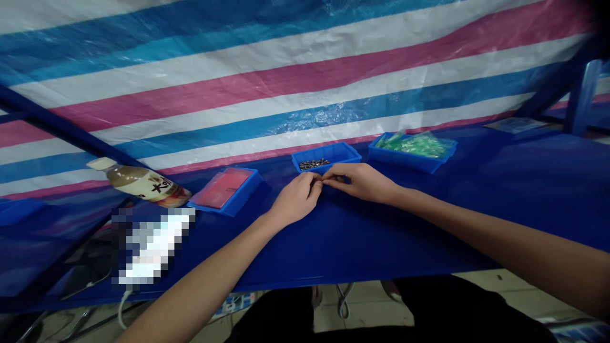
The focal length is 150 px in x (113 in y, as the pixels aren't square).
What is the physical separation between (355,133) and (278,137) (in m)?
0.237

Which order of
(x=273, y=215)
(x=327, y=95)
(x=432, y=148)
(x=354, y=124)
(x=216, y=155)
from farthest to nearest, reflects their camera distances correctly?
1. (x=216, y=155)
2. (x=354, y=124)
3. (x=327, y=95)
4. (x=432, y=148)
5. (x=273, y=215)

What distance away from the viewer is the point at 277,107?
1.382ft

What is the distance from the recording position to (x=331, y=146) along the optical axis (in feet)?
1.291

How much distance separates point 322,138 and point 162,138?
47.0cm

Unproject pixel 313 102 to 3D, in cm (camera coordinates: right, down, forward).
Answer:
(2.7, -26.0, 42.0)

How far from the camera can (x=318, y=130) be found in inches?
17.97

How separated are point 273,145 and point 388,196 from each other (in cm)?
37.0

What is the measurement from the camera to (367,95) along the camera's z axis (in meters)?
0.405

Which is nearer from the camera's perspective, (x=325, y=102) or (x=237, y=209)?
(x=237, y=209)

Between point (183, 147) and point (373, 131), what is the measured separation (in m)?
0.591

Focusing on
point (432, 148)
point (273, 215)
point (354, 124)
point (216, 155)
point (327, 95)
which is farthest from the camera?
point (216, 155)

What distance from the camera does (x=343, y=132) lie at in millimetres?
453

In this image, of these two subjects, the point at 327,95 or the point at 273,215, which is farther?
the point at 327,95

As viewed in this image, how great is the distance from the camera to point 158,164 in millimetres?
500

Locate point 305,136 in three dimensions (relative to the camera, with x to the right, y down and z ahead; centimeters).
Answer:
(0.2, -14.9, 46.3)

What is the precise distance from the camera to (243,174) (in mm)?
361

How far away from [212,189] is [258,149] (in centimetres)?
22.1

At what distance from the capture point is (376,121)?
441 mm

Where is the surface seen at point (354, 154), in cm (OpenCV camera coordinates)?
(11.6, -5.7, 34.7)

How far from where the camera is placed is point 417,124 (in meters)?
0.433

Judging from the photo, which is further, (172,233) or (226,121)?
(226,121)

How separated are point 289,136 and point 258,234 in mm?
359
